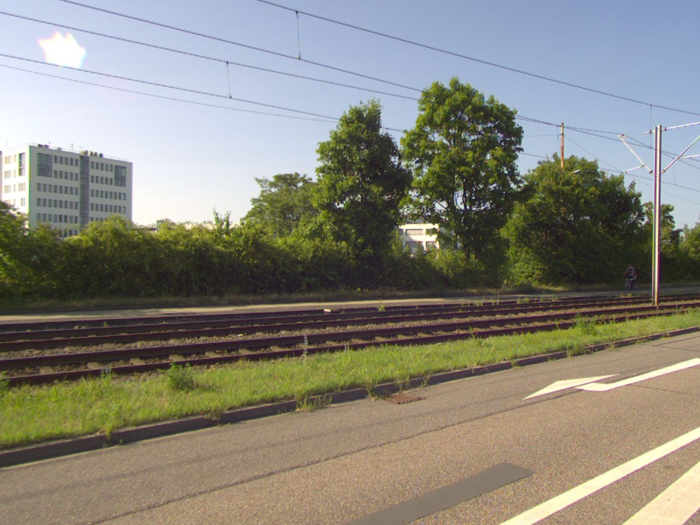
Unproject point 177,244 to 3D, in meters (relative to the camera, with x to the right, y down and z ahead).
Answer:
(-6.77, -0.70, 21.49)

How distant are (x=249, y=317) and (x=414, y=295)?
1280cm

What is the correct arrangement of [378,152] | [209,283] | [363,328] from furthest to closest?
[378,152] → [209,283] → [363,328]

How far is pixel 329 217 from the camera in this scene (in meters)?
26.8

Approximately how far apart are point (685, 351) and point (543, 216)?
28193mm

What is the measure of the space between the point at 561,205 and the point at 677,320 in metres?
22.2

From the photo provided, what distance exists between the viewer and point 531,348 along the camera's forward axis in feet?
30.3

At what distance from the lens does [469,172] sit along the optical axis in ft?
94.7

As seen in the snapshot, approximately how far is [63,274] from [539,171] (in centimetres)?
3044

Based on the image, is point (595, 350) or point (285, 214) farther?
point (285, 214)

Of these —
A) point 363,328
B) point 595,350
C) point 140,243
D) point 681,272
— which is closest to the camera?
point 595,350

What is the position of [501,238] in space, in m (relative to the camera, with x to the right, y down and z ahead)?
(8.84, -1.33, 31.64)

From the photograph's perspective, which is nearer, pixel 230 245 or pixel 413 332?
pixel 413 332

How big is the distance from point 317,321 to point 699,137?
17.3m

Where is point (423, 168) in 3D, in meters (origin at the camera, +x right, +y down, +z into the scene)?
(4.50, -5.56, 33.28)

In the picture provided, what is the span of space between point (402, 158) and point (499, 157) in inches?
214

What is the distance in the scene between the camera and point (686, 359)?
8924mm

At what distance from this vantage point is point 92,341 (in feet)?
36.1

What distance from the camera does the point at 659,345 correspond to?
34.5ft

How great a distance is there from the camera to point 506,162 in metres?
29.3

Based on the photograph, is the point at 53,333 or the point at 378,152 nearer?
the point at 53,333

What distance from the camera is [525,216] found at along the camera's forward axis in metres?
36.1

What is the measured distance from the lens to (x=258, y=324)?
14.5 meters
